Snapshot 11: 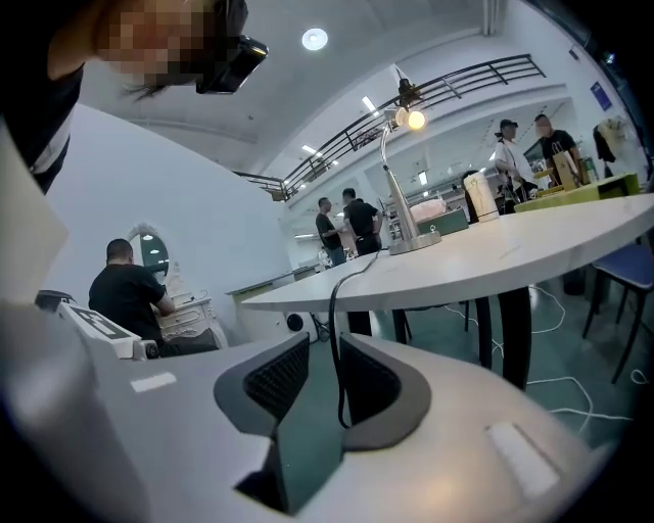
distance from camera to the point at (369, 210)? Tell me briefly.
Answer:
About 6.6 feet.
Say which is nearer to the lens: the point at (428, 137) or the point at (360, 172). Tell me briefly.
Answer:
That's the point at (428, 137).
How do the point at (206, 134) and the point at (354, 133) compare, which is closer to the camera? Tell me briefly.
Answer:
Closer: the point at (354, 133)
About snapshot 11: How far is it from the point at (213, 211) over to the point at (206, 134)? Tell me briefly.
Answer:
About 15.5 feet.
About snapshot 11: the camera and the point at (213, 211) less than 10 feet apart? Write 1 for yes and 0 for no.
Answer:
1
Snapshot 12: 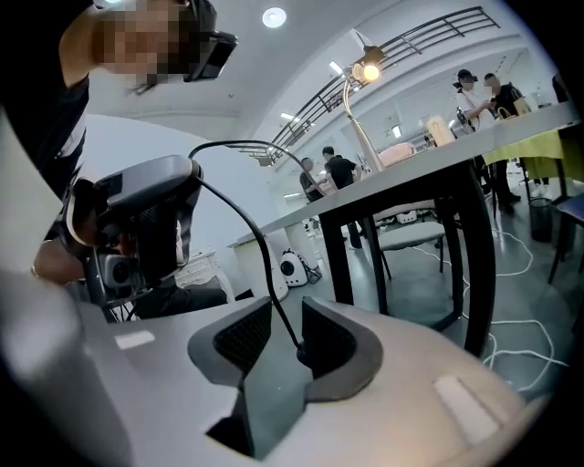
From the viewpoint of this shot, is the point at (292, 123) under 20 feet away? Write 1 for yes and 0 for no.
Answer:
1
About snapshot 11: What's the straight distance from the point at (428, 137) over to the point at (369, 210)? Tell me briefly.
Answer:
About 6.4 feet, straight-line.
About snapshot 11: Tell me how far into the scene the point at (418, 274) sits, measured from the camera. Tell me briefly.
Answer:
Approximately 0.4 feet.
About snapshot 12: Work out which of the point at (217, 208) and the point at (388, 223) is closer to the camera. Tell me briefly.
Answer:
The point at (217, 208), by the look of it.
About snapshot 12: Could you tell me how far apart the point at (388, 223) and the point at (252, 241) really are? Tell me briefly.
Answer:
That's roughly 8.1 feet.
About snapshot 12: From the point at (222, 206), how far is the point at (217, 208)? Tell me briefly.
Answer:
My estimate is 0.2 feet.
